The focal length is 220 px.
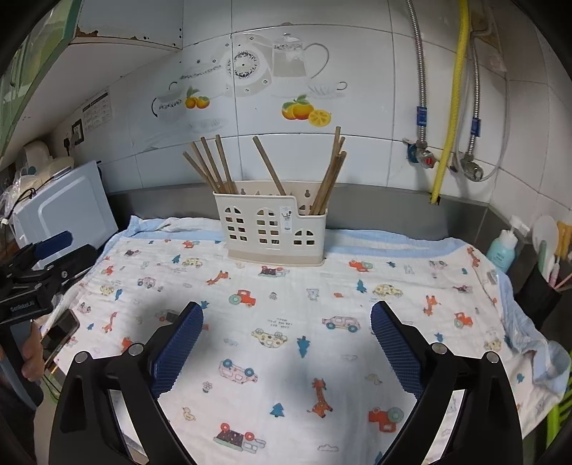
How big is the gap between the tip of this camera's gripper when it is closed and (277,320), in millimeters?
200

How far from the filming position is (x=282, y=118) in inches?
15.78

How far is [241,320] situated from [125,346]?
0.680 feet

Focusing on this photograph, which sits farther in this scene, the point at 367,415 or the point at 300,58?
the point at 300,58

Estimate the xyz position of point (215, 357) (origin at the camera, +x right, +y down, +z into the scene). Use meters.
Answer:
(-0.096, 0.156, 0.263)

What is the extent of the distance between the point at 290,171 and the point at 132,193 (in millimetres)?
471

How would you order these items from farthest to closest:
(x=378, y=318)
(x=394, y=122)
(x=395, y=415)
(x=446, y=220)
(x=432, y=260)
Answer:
(x=446, y=220), (x=432, y=260), (x=394, y=122), (x=395, y=415), (x=378, y=318)

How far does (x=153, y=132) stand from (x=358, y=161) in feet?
1.676

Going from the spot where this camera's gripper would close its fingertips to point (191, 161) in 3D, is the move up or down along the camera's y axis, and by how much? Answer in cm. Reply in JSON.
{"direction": "up", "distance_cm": 17.0}

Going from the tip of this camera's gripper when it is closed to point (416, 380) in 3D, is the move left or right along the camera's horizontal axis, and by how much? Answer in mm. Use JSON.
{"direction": "right", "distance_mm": 48}

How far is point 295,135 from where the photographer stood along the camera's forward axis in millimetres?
418

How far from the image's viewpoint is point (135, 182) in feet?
1.760

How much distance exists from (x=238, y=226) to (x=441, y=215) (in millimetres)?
463

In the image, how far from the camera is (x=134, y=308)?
1.061 ft

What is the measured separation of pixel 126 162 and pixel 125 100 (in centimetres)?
19.2

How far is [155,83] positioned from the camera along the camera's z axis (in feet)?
1.190

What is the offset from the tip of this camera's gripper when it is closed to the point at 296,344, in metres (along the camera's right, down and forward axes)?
(0.014, 0.101, 0.149)

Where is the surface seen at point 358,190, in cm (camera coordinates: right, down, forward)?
(15.4, -11.3, 44.1)

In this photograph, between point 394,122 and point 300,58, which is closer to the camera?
point 300,58

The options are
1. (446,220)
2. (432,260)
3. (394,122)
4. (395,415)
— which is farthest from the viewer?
(446,220)

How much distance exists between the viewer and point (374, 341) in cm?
27.2

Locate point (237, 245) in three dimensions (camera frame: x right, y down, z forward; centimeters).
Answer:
(-9.2, 0.5, 41.8)

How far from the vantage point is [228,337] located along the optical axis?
0.954 feet

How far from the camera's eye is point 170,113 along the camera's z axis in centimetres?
41.1

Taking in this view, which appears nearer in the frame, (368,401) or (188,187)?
(368,401)

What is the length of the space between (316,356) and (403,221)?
36.6 centimetres

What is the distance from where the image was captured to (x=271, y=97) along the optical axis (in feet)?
1.235
